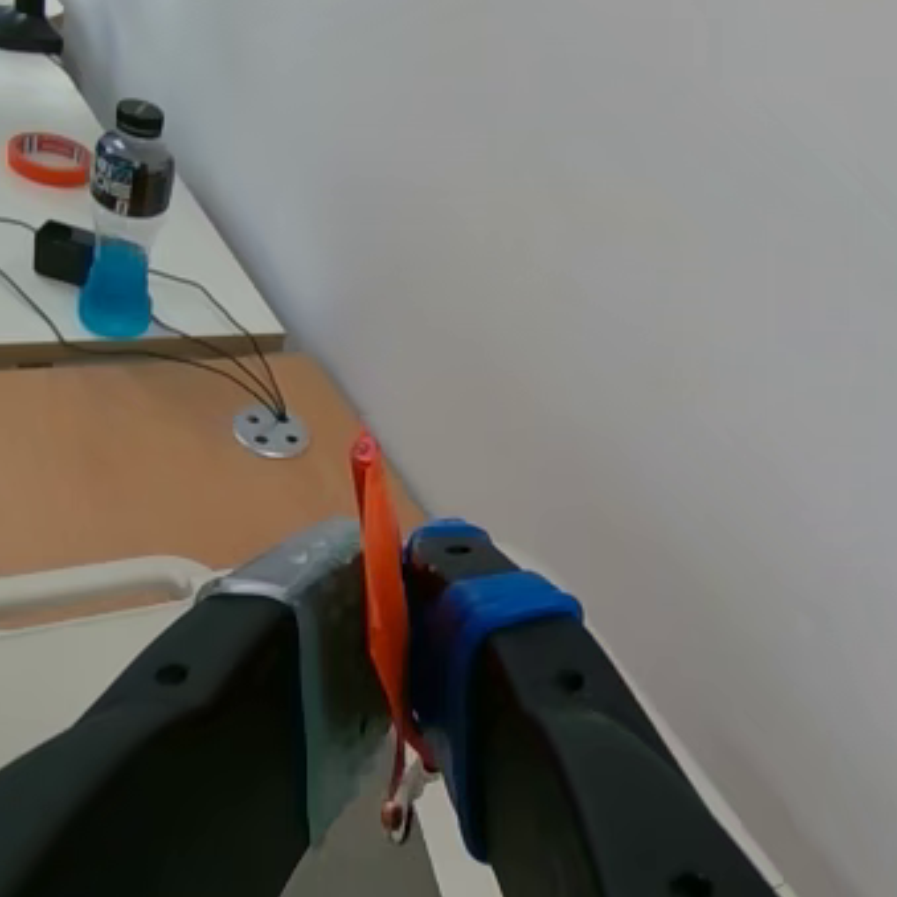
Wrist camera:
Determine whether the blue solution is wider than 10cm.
Nope
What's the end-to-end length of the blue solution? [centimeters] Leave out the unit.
8.9
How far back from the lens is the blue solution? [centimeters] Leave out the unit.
97.0
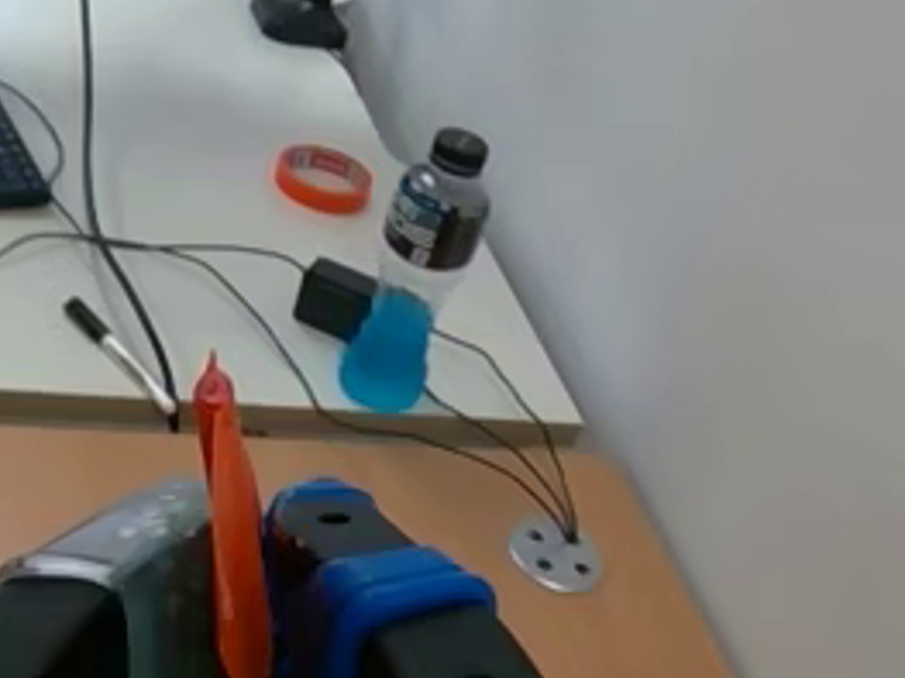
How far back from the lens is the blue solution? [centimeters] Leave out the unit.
102.1
